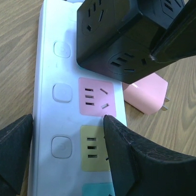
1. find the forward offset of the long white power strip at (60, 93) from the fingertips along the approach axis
~1.4 cm
